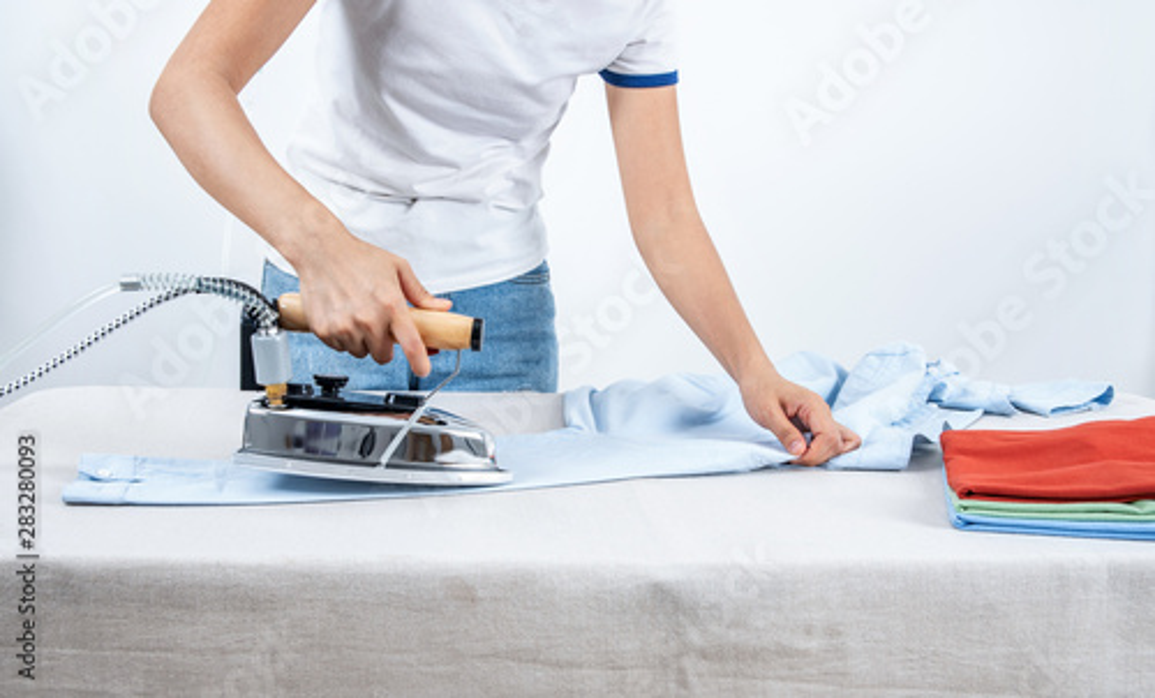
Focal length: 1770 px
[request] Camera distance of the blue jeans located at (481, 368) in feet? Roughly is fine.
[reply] 6
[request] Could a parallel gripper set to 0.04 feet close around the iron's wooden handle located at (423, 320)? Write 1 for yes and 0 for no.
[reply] 0
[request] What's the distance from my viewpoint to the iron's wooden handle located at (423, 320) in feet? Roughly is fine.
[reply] 5
